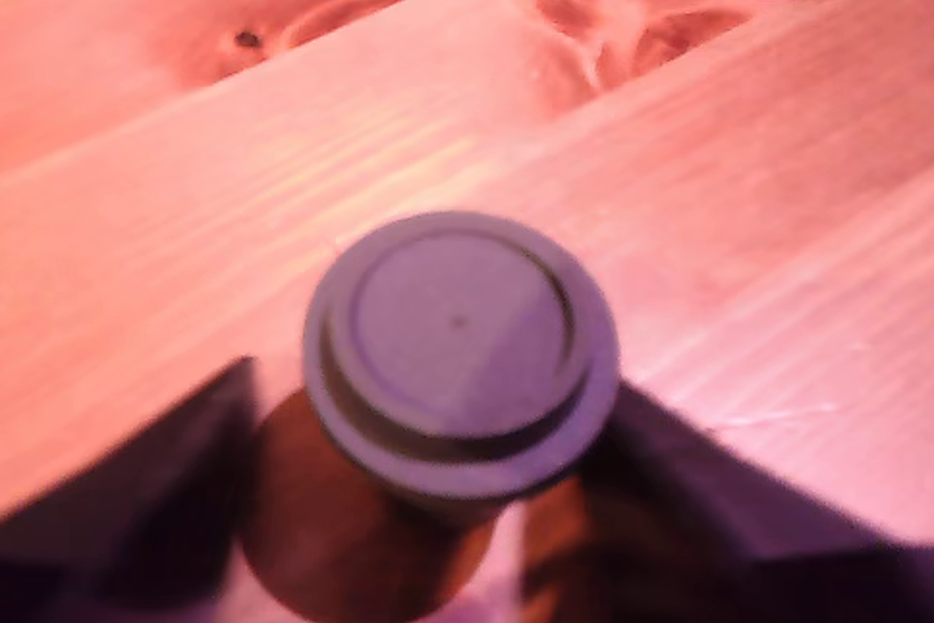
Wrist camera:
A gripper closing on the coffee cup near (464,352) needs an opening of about 1.4 in.
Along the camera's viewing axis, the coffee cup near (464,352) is 3.9 in out.
